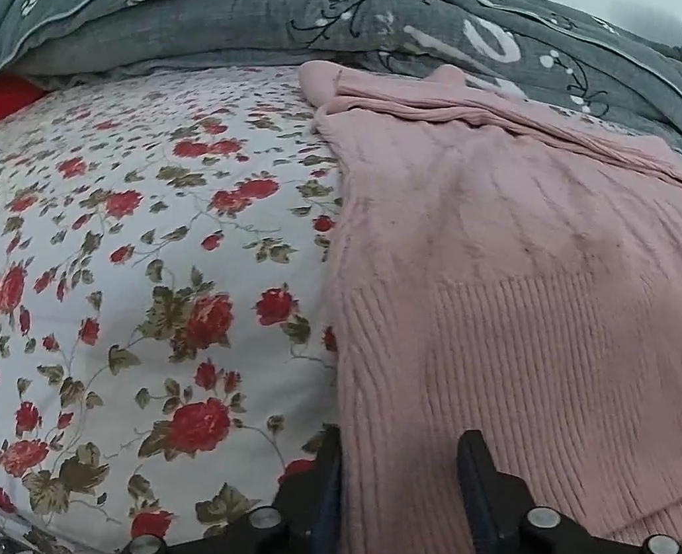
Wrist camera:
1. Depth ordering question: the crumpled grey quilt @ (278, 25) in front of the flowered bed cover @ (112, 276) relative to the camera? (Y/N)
N
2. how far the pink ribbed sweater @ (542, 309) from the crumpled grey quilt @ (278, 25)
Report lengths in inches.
Roughly 21.9 inches.
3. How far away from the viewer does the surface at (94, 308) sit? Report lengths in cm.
Roughly 14.1 centimeters.
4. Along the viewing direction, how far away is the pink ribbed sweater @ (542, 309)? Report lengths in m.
Roughly 0.133 meters from the viewpoint.
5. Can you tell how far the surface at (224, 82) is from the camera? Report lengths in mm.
I'd estimate 416 millimeters.
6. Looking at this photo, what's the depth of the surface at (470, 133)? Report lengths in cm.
25.6 centimeters.
